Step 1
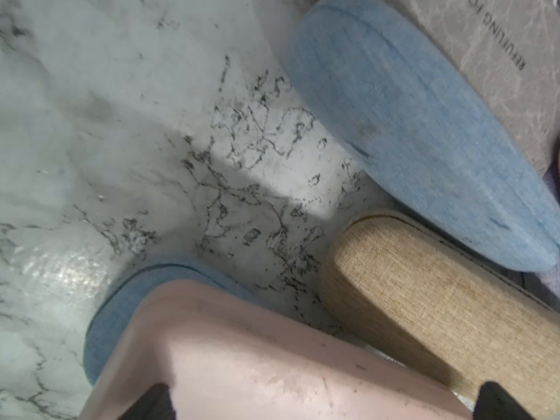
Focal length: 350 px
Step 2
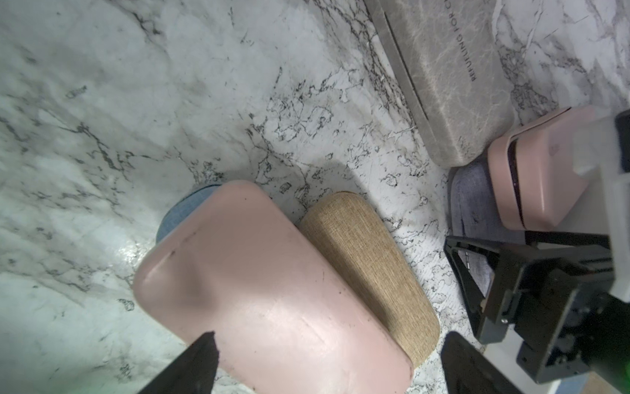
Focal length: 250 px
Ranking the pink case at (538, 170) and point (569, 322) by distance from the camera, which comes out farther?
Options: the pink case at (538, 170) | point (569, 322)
the pink case at (538, 170)
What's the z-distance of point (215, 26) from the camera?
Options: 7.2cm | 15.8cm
15.8cm
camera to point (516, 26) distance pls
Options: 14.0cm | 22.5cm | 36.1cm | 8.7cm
22.5cm
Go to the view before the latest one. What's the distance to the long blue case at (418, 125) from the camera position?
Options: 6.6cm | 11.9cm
11.9cm
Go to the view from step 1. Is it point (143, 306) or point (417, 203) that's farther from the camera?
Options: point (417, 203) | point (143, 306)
point (417, 203)
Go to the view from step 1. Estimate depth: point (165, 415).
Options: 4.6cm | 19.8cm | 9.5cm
9.5cm
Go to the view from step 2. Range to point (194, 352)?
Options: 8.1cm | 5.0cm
8.1cm
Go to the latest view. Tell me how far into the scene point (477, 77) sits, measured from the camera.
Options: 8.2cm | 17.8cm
17.8cm
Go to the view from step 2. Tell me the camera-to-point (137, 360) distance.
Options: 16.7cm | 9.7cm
16.7cm
